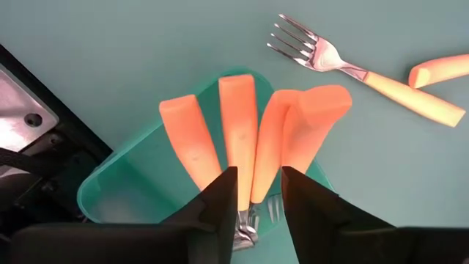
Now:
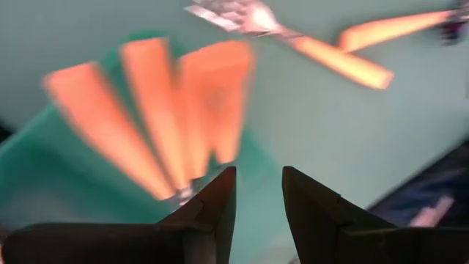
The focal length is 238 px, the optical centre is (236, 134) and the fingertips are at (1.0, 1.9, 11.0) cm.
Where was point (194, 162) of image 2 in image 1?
[259, 186]
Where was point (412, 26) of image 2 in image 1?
out of view
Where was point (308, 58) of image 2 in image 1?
[374, 93]
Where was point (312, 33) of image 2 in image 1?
[377, 68]
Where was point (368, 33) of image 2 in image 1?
[440, 70]
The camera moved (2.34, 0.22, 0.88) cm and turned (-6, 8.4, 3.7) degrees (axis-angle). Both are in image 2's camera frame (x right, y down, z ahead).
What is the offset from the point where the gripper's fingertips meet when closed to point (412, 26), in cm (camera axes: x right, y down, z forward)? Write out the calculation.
Same point in image 1: out of view, so can't triangulate
Estimated depth ~ 22.3 cm
Right of the camera ~ 16.7 cm
Down from the camera ~ -10.2 cm
Offset = (right, down, depth) - fingertips = (16.7, -10.2, 22.3) - (1.0, 1.9, 11.0) = (15.7, -12.1, 11.3) cm
If I closed now, would that point be between the fingertips? no
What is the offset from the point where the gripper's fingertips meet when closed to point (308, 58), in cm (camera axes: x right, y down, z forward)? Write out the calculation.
Same point in image 1: (374, 93)
Lens distortion: small
With the camera's turn undone = (374, 93) rotated by (6, -8.4, -3.7) degrees = (330, 63)
Parallax in x = 330 - 308 = 22 px
Pixels from centre = 330 - 236 = 94 px
Depth = (focal length * move right - pixels from centre * move ahead) / parallax = (238 * 2.34 - 94 * 0.88) / 22 = (556.92 - 82.72) / 22 = 474.2 / 22 = 21.6 cm
Right of the camera = (x - centre x) * depth / focal length = (308 - 236) * 21.6 / 238 = 6.5 cm
Down from the camera = (y - centre y) * depth / focal length = (58 - 134) * 21.6 / 238 = -6.9 cm
Offset = (right, down, depth) - fingertips = (6.5, -6.9, 21.6) - (1.0, 1.9, 11.0) = (5.5, -8.8, 10.6) cm
If I closed now, would that point be between the fingertips? no
